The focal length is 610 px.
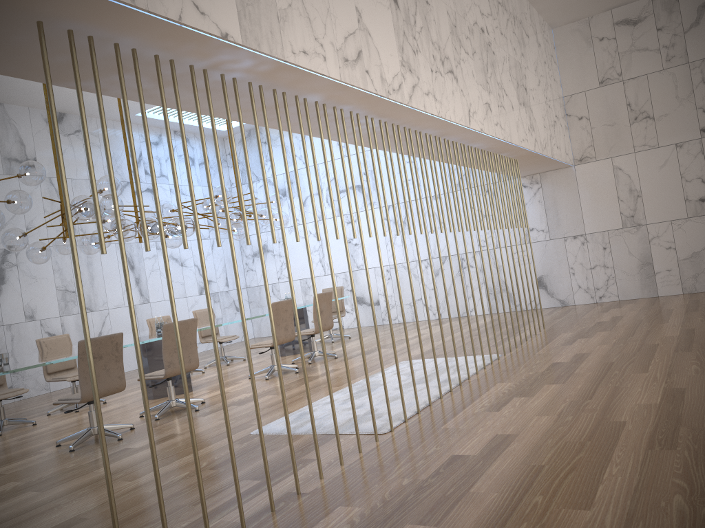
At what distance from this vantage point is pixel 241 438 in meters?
5.08

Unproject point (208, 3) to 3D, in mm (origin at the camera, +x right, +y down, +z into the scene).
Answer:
(-717, -1296, 3037)

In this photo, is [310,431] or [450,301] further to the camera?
[450,301]

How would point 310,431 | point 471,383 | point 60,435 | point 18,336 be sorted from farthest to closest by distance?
point 18,336 > point 60,435 > point 471,383 > point 310,431

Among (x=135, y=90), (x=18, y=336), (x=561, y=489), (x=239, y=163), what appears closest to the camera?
(x=561, y=489)

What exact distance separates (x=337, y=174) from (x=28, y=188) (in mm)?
6070

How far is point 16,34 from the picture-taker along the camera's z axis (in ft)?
8.90

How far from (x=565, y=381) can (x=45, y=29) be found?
461 cm

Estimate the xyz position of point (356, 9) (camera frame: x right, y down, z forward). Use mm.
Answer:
(27, -1842, 4421)

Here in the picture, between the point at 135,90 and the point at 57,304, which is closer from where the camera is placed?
the point at 135,90

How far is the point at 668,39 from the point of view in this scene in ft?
33.1

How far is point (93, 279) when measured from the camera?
1141cm

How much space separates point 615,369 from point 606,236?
5.91 m

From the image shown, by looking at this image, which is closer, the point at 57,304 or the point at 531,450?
the point at 531,450

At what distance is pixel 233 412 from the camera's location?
6189 millimetres

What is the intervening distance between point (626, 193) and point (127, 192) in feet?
31.1

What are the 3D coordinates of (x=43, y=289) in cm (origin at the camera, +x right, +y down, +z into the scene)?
(-534, 45, 1054)

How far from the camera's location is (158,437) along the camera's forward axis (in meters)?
5.59

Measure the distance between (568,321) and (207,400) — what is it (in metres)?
5.34

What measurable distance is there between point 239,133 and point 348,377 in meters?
11.7

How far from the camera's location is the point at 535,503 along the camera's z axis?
2897mm

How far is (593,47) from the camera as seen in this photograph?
10.7 metres

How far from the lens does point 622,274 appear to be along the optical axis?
35.0 ft
